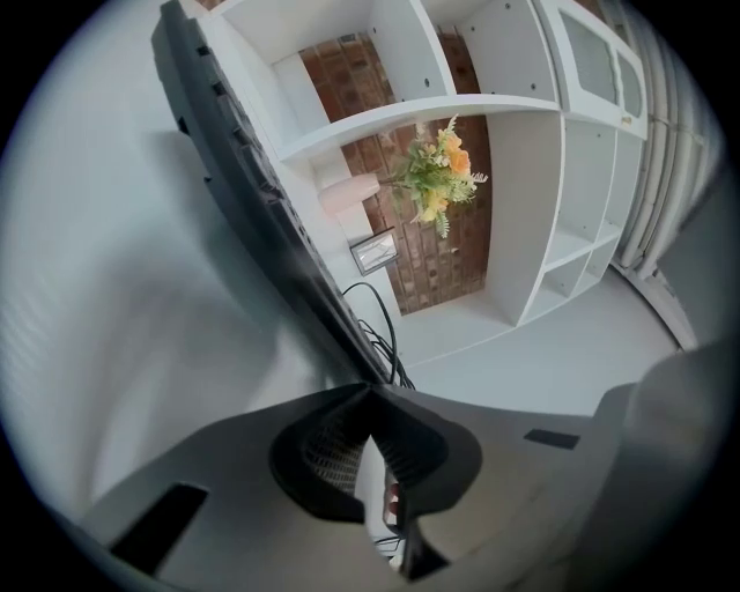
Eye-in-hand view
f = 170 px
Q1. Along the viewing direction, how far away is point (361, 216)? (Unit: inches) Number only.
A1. 17.9

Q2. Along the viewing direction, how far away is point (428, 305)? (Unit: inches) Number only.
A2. 34.4

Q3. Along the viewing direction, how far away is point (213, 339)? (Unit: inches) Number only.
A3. 2.8

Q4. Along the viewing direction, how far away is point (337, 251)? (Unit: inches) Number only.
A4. 14.3

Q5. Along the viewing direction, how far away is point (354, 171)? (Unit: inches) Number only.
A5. 17.4

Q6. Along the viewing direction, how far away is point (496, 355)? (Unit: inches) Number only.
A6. 20.7

